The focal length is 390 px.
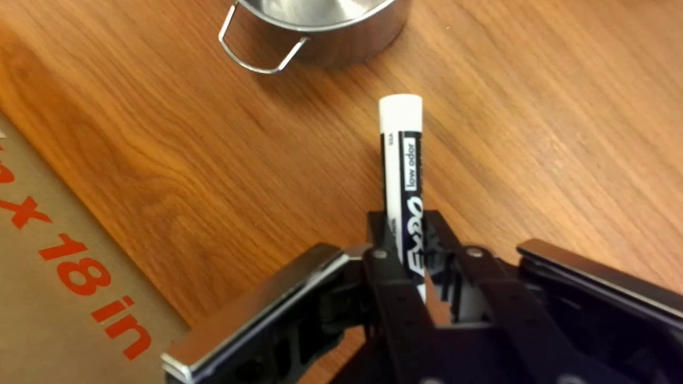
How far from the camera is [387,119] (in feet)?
0.553

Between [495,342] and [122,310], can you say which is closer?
[495,342]

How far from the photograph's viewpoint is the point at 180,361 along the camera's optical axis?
0.083m

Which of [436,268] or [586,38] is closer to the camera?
[436,268]

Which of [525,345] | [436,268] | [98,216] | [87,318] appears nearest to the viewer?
[525,345]

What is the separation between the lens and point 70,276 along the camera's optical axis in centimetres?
20.9

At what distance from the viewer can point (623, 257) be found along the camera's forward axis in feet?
0.739

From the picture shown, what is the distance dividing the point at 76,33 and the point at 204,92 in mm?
90

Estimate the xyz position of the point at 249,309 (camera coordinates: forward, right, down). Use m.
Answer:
(0.101, -0.024, 0.030)

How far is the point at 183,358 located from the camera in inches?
3.32

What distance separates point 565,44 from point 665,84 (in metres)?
0.058

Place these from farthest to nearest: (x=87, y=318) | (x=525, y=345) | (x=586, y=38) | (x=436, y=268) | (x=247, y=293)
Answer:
(x=586, y=38) → (x=87, y=318) → (x=436, y=268) → (x=247, y=293) → (x=525, y=345)

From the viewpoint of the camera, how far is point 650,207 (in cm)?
22.2

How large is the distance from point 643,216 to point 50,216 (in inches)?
13.41

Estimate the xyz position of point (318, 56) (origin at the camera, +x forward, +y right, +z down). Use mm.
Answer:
(209, -13, -73)

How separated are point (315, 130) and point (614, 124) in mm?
171

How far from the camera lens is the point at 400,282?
0.106 m

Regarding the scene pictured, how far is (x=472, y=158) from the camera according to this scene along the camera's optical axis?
0.754ft

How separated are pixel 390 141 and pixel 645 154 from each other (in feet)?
0.523

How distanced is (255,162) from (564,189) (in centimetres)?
18.3

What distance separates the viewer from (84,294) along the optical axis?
20.9cm

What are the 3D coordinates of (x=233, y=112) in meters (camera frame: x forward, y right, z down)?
(0.239, -0.067, -0.049)

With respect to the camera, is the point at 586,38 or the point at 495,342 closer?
the point at 495,342
